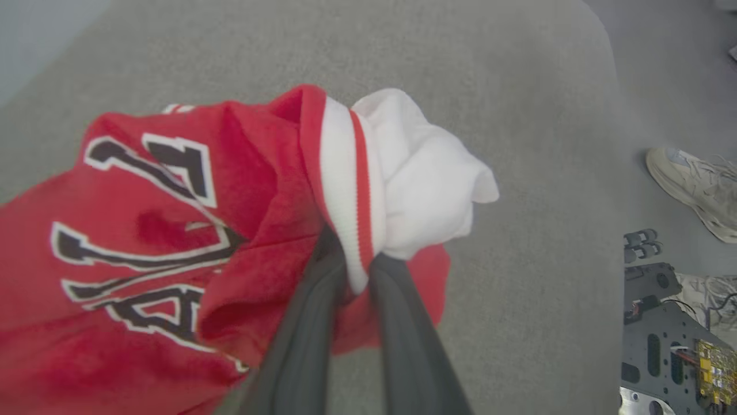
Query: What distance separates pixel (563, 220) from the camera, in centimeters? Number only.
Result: 21.3
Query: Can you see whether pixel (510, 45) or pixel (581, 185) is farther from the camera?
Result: pixel (510, 45)
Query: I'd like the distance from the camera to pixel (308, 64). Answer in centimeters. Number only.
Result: 21.3
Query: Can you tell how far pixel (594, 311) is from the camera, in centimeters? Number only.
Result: 19.6
